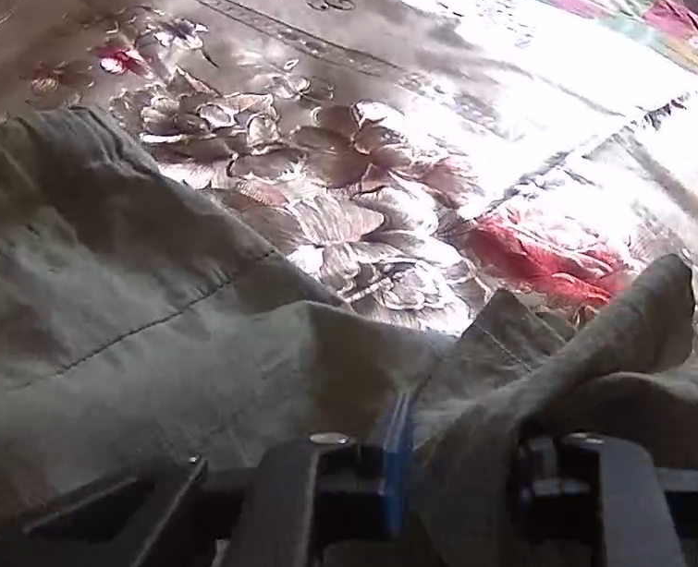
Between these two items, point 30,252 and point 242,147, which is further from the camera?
point 242,147

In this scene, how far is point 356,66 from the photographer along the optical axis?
47.3cm

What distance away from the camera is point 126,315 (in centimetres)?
22.5

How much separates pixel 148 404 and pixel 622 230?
30.4 centimetres

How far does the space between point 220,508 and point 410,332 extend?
16.1cm

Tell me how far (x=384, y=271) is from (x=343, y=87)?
181 millimetres

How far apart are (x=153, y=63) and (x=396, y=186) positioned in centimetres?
16.6

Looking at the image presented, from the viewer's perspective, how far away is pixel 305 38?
1.613 ft

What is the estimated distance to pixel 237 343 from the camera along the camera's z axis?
0.740 feet

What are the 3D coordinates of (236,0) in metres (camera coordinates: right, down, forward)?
(-0.094, -0.218, 0.503)

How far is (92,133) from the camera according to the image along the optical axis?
25.5cm

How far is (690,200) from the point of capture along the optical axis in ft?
1.467

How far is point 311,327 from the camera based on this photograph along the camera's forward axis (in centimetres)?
23.7

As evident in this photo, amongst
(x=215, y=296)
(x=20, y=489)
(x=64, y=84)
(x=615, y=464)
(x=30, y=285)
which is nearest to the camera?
(x=615, y=464)

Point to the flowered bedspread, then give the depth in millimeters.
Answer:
(555,106), 498 millimeters

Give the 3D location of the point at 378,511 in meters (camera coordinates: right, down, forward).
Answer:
(0.003, 0.031, 0.091)

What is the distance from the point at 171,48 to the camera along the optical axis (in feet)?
1.343

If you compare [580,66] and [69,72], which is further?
[580,66]
